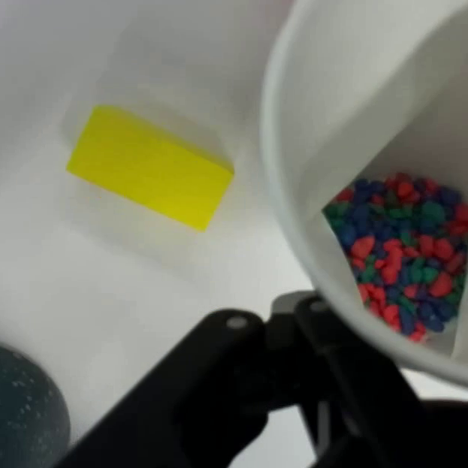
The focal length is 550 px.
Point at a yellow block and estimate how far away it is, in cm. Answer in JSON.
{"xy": [134, 158], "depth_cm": 21.5}
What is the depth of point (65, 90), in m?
0.232
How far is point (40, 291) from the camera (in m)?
0.247
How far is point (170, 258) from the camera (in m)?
0.253
